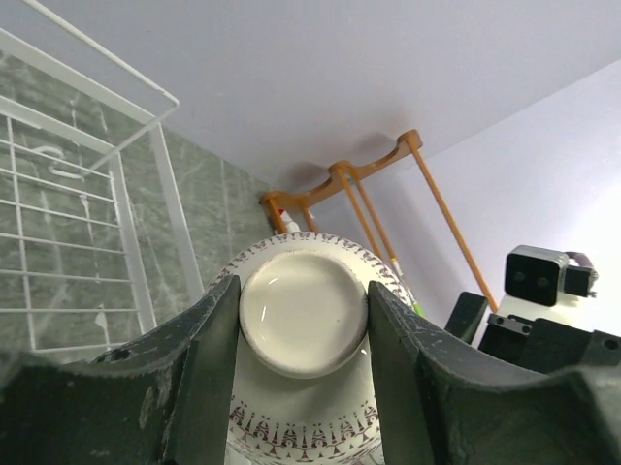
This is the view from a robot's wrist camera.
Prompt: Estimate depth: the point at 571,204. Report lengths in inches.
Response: roughly 29.4 in

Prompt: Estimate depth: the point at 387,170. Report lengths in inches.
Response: roughly 34.2 in

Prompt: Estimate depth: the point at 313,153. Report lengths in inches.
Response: roughly 29.2 in

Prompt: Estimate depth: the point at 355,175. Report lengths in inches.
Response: roughly 30.9 in

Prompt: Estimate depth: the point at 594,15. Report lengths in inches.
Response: roughly 24.2 in

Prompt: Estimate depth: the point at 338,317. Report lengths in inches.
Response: roughly 5.3 in

